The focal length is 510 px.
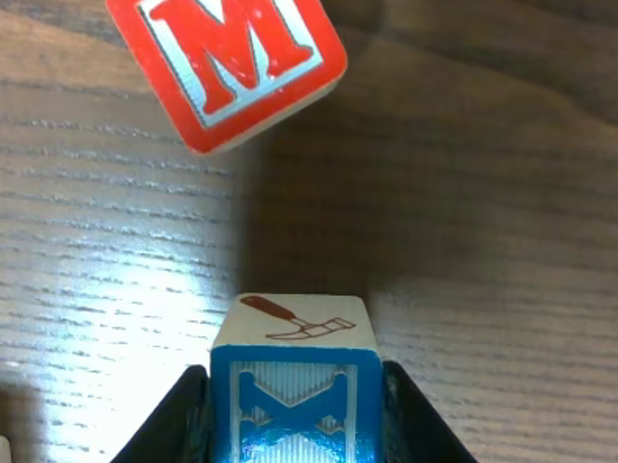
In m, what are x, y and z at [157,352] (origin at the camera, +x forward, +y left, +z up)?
(0.121, 0.037, -0.029)

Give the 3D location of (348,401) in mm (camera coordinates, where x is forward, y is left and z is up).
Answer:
(86, -6, -28)

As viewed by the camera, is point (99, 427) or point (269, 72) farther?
point (99, 427)

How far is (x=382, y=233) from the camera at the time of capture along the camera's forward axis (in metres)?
0.117

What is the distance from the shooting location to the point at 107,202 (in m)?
0.114

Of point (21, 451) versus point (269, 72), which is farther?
point (21, 451)

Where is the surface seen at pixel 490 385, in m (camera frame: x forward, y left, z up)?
(0.124, -0.043, -0.037)

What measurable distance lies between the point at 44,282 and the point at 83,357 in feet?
0.067

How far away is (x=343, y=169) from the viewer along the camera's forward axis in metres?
0.114

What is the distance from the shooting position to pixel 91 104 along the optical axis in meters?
0.110

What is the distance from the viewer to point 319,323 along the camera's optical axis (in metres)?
0.099

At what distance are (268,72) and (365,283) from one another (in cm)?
5.7

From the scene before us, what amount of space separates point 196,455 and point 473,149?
0.083 meters

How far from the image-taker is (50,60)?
10.8cm

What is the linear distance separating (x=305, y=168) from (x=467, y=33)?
45mm

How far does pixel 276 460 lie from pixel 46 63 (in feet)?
0.311

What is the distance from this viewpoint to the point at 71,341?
12.0cm

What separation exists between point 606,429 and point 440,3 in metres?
0.108

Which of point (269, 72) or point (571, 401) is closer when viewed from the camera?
point (269, 72)

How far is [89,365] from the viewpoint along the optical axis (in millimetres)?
122

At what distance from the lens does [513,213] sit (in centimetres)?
11.6
